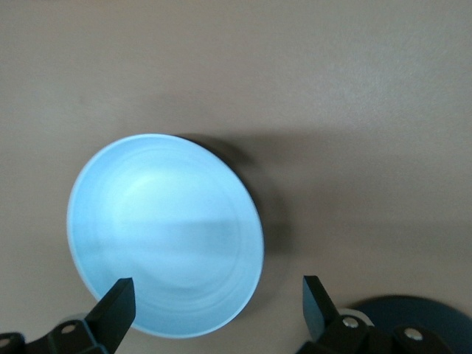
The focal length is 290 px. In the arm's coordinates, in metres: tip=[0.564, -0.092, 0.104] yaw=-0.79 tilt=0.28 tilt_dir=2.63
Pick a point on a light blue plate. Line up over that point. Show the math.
Light blue plate: at (161, 215)
Going straight down, the gripper lands at: (254, 224)
Gap right in the image ≈ -0.099 m
Gap up in the image ≈ -0.003 m
Image right, in the arm's axes = (cos(yaw), sin(yaw)) = (cos(-0.79), sin(-0.79)) = (0.704, -0.710)
Image up, in the arm's axes = (-sin(yaw), cos(yaw)) = (0.710, 0.704)
Move = gap right × image right + gap up × image up = -0.099 × (0.704, -0.710) + (-0.003) × (0.710, 0.704) = (-0.072, 0.068) m
Goal = tip + move = (0.564, -0.092) + (-0.072, 0.068) = (0.492, -0.024) m
Distance to move = √((-0.072)² + 0.068²) = 0.099 m
Lined up before moving (within 0.02 m)? 0.099 ≥ 0.02, so no
